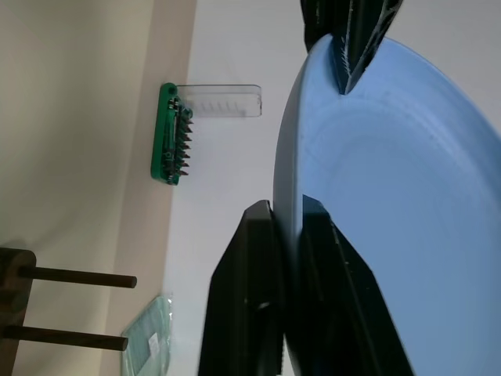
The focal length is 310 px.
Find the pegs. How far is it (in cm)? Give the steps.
Pixel: (74, 276)
Edge pixels: (18, 271), (136, 282)
Span in the image = √((136 - 18)² + (282 - 271)²) = 119 px
True span ≈ 7.8 cm
Depth = focal length · true span / span in the image = 310 · 7.8 / 119 = 20.3 cm
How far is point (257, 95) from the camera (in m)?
0.537
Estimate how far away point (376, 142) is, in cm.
15.2
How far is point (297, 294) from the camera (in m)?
0.067
